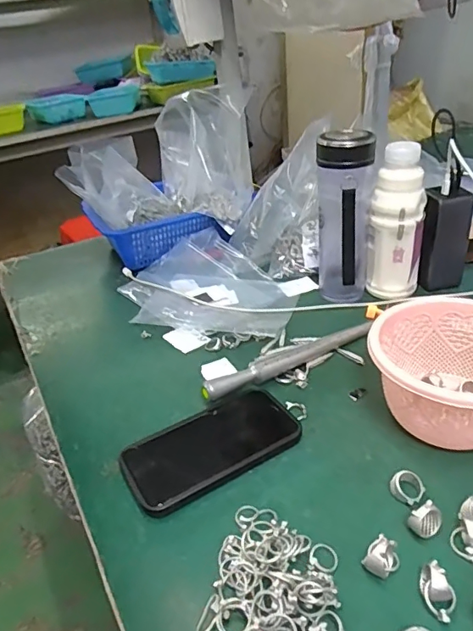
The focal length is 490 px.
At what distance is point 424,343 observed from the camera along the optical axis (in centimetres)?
50.4

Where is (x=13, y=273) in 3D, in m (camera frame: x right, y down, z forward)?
(-0.373, -0.070, 0.813)

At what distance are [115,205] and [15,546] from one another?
2.889ft

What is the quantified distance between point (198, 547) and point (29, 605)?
100.0 centimetres

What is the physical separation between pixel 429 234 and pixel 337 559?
42.8cm

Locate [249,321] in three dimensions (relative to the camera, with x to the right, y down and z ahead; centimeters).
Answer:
(1.7, 0.7, 63.8)

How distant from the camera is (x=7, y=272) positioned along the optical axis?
808 millimetres

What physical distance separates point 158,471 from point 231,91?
0.65m

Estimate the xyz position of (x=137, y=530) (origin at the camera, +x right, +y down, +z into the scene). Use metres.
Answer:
(-0.079, 0.172, 0.391)

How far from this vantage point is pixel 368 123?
3.287ft

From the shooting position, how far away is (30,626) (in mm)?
1075

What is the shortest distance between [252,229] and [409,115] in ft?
4.13

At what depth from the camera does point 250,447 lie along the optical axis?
44.6cm

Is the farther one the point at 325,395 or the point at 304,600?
the point at 325,395

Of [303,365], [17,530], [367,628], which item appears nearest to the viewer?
[367,628]

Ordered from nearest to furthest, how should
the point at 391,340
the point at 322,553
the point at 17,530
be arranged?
the point at 322,553 < the point at 391,340 < the point at 17,530

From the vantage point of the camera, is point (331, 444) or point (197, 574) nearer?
point (197, 574)

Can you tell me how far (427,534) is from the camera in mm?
362

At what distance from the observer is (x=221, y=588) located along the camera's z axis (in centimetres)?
34.0

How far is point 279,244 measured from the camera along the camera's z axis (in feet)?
2.49

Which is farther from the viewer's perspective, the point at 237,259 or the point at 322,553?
the point at 237,259

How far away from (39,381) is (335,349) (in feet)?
1.13

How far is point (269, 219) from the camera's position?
2.425ft
